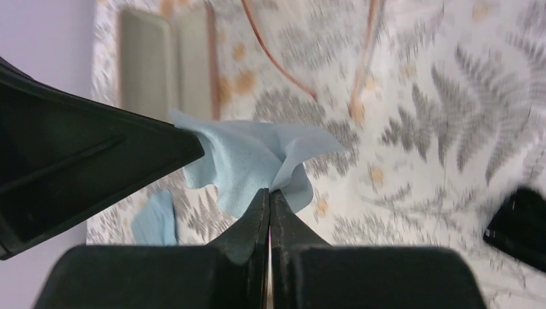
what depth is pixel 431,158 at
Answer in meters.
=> 0.226 meters
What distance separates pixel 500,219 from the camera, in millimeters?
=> 187 millimeters
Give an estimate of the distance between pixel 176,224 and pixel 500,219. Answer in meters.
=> 0.377 meters
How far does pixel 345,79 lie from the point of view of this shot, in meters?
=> 0.268 meters
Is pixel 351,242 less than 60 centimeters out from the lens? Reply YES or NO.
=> YES
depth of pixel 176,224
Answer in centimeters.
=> 42.1 centimeters
